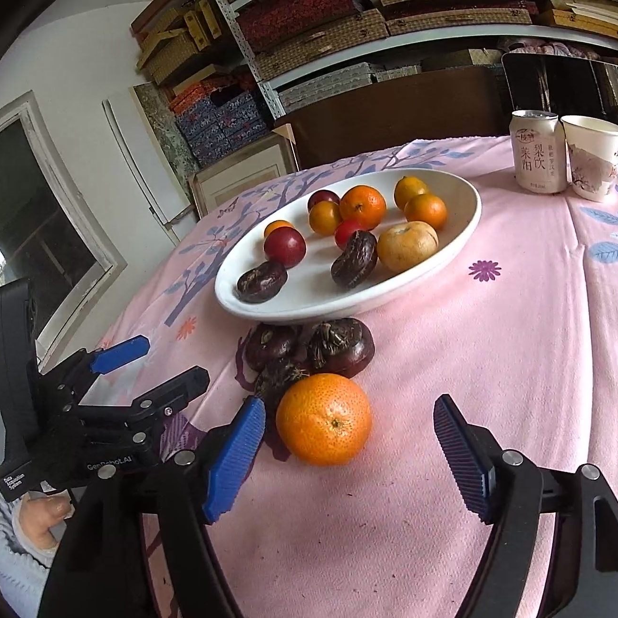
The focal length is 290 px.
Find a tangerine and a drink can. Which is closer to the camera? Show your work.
Tangerine: pixel (323, 421), depth ≈ 12.4 cm
Drink can: pixel (537, 131), depth ≈ 19.9 cm
Comparison: 12.4 < 19.9
Answer: tangerine
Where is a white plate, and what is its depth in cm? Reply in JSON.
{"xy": [310, 294], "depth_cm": 23.4}
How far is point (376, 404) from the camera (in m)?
0.162
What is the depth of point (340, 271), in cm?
20.3
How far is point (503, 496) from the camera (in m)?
0.060
